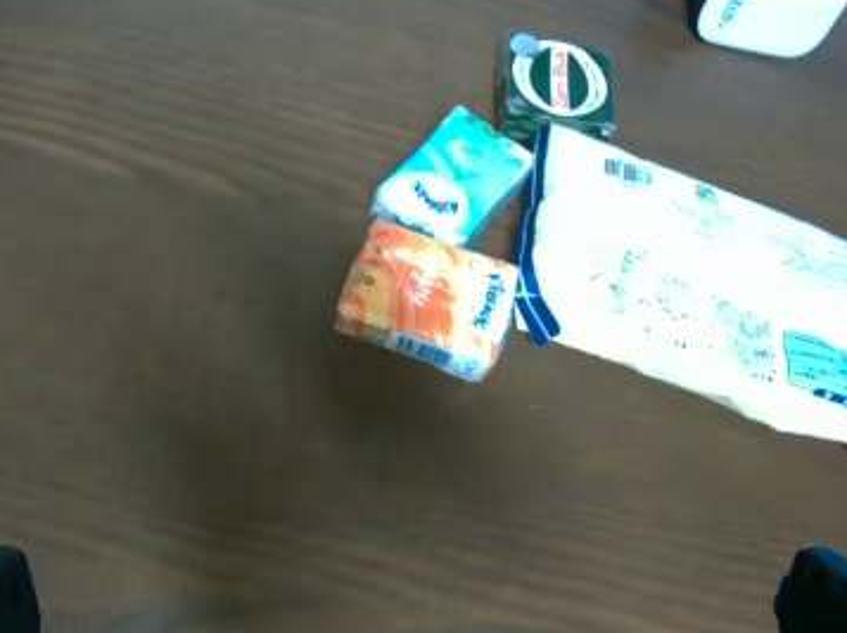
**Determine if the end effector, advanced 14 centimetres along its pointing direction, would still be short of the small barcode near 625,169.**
Yes

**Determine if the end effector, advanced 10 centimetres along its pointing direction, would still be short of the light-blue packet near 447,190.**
Yes

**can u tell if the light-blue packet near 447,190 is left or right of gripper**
right

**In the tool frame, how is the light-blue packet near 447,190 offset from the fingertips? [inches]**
right by 0.8, down by 1.4, forward by 11.4

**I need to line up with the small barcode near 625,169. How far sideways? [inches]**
right by 4.4

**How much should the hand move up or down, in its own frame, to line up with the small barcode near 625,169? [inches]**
down by 1.1

